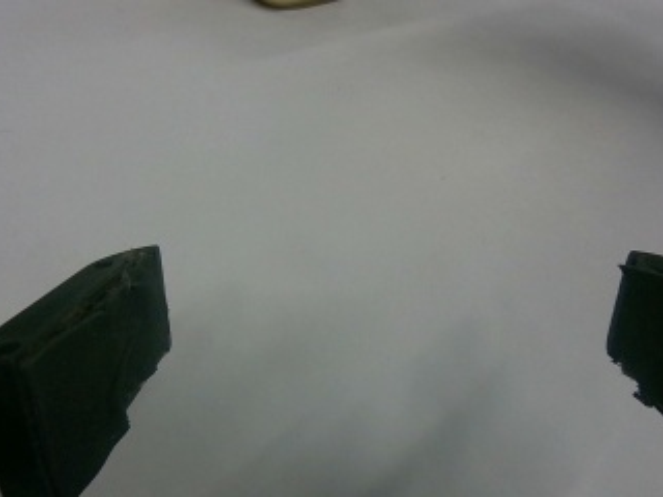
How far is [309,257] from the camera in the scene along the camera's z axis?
0.583ft

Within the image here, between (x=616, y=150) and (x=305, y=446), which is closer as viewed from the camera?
(x=305, y=446)

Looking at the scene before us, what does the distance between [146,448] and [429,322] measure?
0.332ft

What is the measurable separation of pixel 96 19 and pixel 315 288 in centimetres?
22.4

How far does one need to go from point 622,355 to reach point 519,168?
0.562 feet

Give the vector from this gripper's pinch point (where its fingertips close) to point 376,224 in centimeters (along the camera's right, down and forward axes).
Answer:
(0.6, -1.8, 8.1)

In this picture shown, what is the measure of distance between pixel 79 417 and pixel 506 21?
1.333 ft

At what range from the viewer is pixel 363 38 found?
305 millimetres

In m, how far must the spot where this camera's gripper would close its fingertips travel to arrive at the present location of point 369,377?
0.051

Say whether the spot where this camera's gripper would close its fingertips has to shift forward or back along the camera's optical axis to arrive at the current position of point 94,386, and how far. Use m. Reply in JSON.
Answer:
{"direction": "back", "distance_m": 0.045}

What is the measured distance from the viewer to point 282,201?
0.195 metres

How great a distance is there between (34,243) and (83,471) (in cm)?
12.5

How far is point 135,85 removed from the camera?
0.233m

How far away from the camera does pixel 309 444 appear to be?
0.437 feet

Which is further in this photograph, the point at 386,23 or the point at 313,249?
the point at 386,23

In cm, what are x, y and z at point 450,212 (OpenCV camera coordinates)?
(5.5, -1.7, 20.7)

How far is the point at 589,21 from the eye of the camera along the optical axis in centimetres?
39.1

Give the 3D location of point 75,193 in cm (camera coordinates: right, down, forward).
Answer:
(-10.2, -2.2, 18.1)

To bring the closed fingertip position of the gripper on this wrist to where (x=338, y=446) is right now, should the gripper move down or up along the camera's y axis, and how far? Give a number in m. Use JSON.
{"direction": "down", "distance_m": 0.052}

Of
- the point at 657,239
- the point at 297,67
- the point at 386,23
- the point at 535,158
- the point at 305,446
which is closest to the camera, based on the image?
the point at 305,446

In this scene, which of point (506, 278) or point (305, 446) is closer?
point (305, 446)

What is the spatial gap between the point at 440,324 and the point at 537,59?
0.845ft

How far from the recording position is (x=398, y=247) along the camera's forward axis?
0.188 metres

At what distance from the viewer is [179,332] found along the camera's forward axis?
15.0 centimetres

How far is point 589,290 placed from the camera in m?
0.188

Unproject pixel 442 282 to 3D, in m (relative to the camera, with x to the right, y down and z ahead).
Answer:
(0.045, 0.014, 0.179)

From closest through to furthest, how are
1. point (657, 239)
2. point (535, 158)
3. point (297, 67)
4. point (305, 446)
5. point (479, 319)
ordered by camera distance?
1. point (305, 446)
2. point (479, 319)
3. point (657, 239)
4. point (535, 158)
5. point (297, 67)
